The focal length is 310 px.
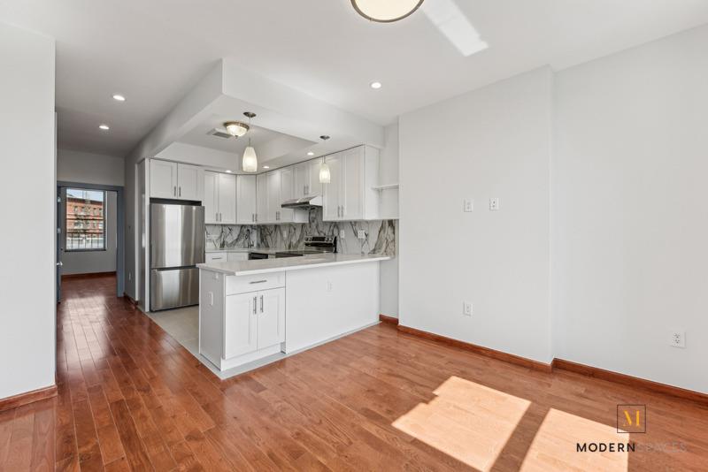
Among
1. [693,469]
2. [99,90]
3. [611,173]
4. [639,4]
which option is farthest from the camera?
[99,90]

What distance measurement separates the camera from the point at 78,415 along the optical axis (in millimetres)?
2033

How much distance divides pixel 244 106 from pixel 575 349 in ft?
12.0

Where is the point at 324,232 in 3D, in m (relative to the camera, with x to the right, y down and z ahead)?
(-0.48, -0.06, 5.08)

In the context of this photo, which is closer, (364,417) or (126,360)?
(364,417)

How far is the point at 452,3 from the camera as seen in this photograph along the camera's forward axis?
1978mm

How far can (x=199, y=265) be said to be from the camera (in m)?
2.94

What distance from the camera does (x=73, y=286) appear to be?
6883 mm

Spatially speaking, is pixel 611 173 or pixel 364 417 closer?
pixel 364 417

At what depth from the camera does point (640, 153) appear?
2449 mm

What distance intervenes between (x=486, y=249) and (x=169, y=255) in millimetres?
4490

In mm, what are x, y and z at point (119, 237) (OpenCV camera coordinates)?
(-4322, 25, 5812)

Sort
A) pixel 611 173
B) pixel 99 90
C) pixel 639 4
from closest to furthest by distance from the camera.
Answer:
pixel 639 4, pixel 611 173, pixel 99 90

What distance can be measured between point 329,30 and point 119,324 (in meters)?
4.27

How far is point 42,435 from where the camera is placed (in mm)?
1841

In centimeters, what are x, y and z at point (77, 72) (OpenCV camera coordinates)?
(-251, -148, 286)

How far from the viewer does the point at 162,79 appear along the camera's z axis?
2936 mm

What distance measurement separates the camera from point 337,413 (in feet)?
6.83

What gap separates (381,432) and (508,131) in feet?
8.97

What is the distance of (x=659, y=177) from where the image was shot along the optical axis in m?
2.38

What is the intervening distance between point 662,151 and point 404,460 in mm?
2828

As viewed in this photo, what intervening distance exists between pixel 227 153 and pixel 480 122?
4.14 metres
